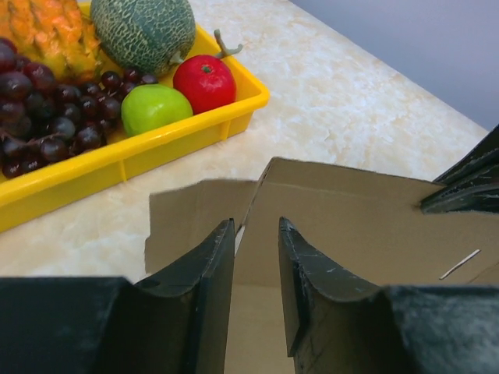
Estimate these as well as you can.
Question: Moving the box seen at column 359, row 216 horizontally to reach the yellow tray seen at column 39, row 192: right or left?
Answer: left

Question: one word, left or right: which side of the box seen at column 359, row 216 is the green apple on in the picture?
Answer: left

Question: Judging by the image, which way, down or up, should the box seen at column 359, row 216 go to reach the green apple?
Answer: up

Question: On the screen, which way vertically is the yellow tray seen at column 39, row 192 from the green apple? Up or down?
Answer: down

Question: Camera-relative depth: does the box seen at column 359, row 216 move closer or farther to get to the green apple?
Answer: farther

